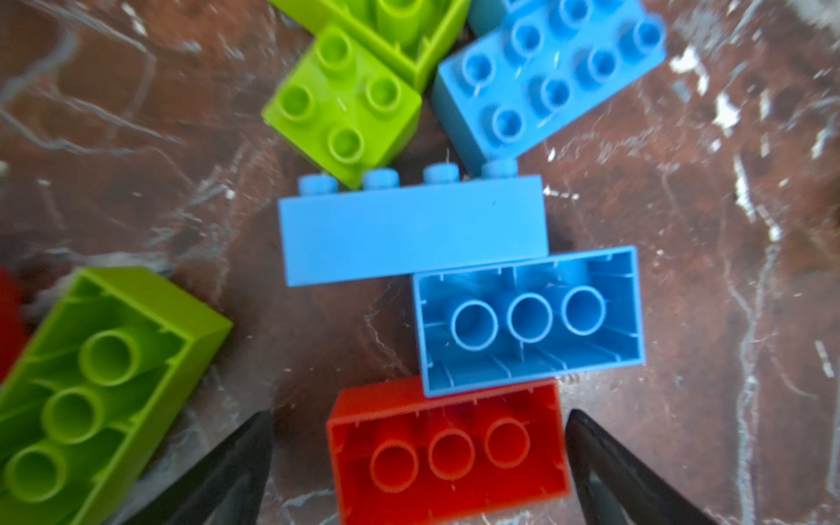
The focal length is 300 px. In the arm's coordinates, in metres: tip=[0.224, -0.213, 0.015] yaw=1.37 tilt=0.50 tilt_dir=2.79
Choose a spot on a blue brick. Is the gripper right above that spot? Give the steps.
Blue brick: pixel (530, 320)
Going straight down, the gripper lands at: (416, 431)
Offset right in the image ≈ 0.033 m
Offset up in the image ≈ 0.034 m
Image right, in the arm's axes = (cos(yaw), sin(yaw)) = (cos(1.37), sin(1.37)) = (0.199, 0.980)
Image up, in the arm's axes = (-sin(yaw), cos(yaw)) = (-0.980, 0.199)
Move = offset right * image right + offset up * image up = 0.033 * (0.199, 0.980) + 0.034 * (-0.980, 0.199) = (-0.027, 0.039) m
Goal = tip + move = (0.224, -0.213) + (-0.027, 0.039) = (0.197, -0.174) m
Length of the move = sqrt((-0.027)^2 + 0.039^2) = 0.047 m
Lined up (within 0.02 m)? 0.047 >= 0.02, so no
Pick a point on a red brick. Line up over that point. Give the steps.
Red brick: pixel (447, 449)
Going straight down, the gripper lands at: (416, 431)
Offset right in the image ≈ 0.008 m
Offset up in the image ≈ -0.001 m
Image right, in the arm's axes = (cos(yaw), sin(yaw)) = (cos(1.37), sin(1.37)) = (0.199, 0.980)
Image up, in the arm's axes = (-sin(yaw), cos(yaw)) = (-0.980, 0.199)
Move = offset right * image right + offset up * image up = 0.008 * (0.199, 0.980) + (-0.001) * (-0.980, 0.199) = (0.003, 0.008) m
Goal = tip + move = (0.224, -0.213) + (0.003, 0.008) = (0.227, -0.205) m
Length of the move = sqrt(0.003^2 + 0.008^2) = 0.009 m
Lined up already (within 0.02 m)? 0.009 < 0.02, so yes
